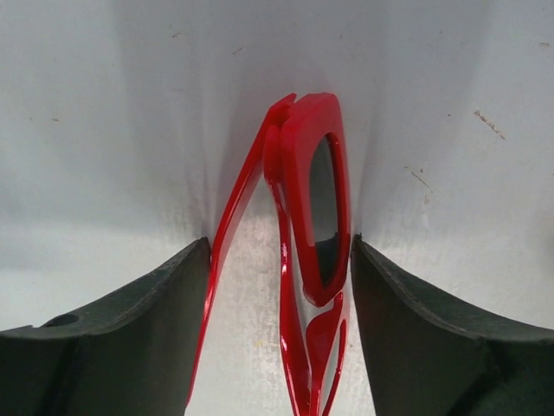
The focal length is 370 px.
Operator: the depth at the point at (74, 187)? Measure in inches.
Robot: 5.6 inches
Operator: what depth is the point at (119, 29) at
Measure in inches.
Robot: 4.6 inches
Operator: Now determine: the point at (158, 316) or the point at (183, 115), which is farther from the camera?
Robot: the point at (183, 115)
Operator: Distance from camera to the point at (114, 251) minus distance to the point at (258, 120): what is it? Measure in inches.
Robot: 1.2 inches
Operator: The point at (295, 334) closer than 4 inches to the lens?
Robot: no
